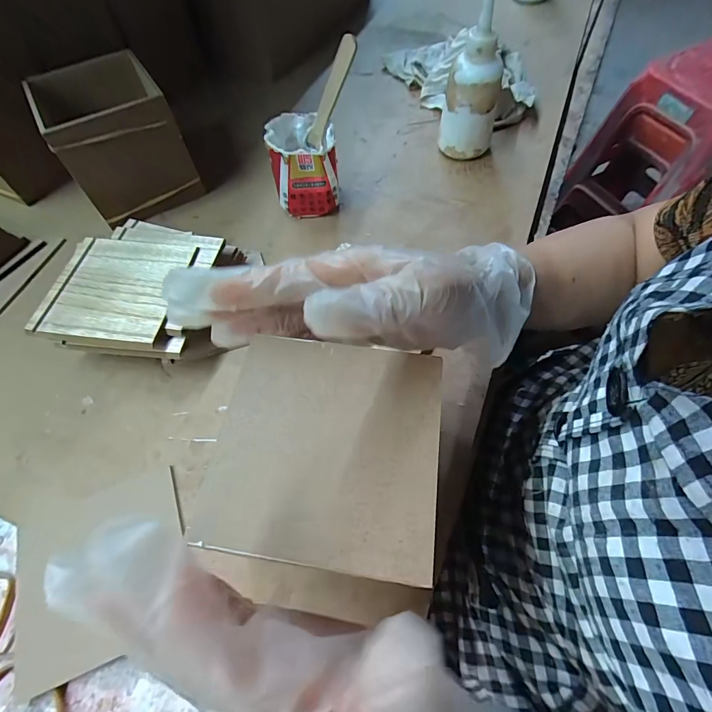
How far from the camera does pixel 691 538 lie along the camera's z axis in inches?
5.90

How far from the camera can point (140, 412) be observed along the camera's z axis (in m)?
0.319

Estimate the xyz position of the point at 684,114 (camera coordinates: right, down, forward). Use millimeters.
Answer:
(758, -557, 882)

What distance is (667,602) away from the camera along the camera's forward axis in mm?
150

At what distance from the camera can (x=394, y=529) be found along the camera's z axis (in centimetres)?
16.8

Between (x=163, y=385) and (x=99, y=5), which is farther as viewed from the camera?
(x=99, y=5)

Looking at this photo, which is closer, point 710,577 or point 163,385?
point 710,577

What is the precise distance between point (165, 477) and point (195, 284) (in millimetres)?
168

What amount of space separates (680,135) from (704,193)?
3.164ft

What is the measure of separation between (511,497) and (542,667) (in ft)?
0.360

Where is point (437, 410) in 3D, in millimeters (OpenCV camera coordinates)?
(41, 28, 195)

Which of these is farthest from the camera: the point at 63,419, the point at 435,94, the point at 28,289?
the point at 435,94

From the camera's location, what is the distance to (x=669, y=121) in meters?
0.928

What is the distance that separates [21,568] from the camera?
26.3 centimetres

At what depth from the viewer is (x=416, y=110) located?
520mm

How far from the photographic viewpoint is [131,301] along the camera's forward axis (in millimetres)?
316

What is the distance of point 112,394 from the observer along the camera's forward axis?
326 millimetres

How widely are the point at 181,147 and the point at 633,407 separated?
17.59 inches

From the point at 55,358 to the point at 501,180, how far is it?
0.491 m

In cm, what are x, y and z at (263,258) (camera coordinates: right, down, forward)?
(-9.6, -10.0, 39.6)

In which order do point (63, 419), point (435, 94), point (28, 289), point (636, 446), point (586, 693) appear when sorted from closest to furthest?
point (636, 446) < point (586, 693) < point (63, 419) < point (28, 289) < point (435, 94)

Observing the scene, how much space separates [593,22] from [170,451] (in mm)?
915

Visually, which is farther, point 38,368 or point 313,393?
point 38,368
